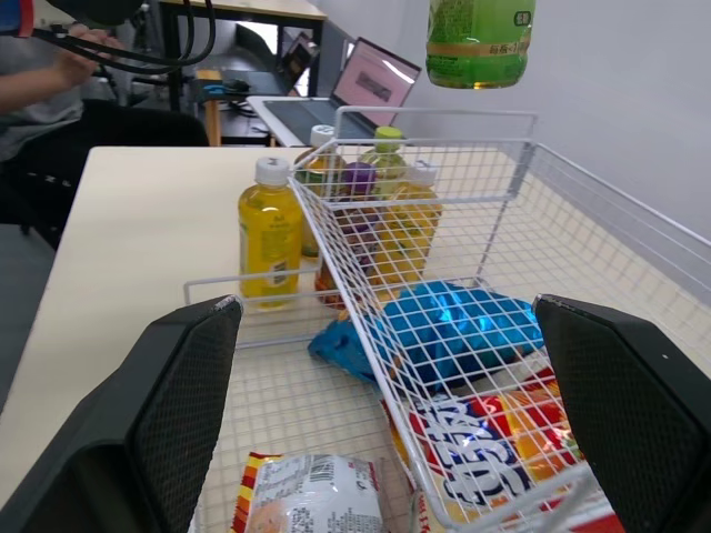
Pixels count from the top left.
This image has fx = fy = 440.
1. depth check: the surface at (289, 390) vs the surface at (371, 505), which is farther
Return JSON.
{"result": "surface at (289, 390)"}
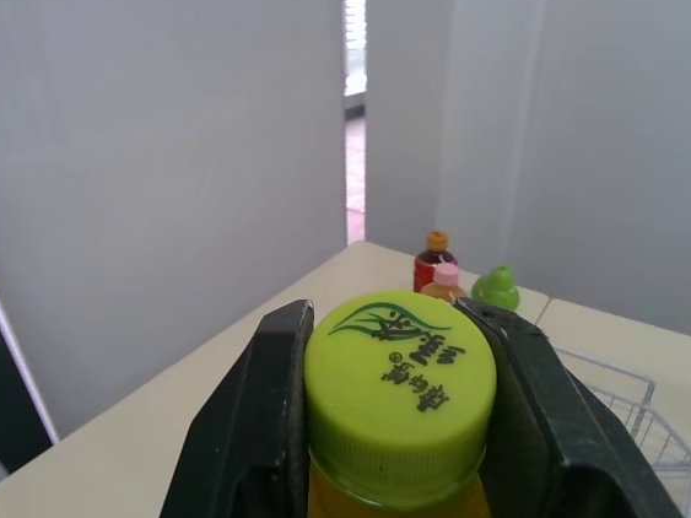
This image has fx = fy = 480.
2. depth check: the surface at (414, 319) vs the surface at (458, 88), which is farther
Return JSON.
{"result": "surface at (458, 88)"}
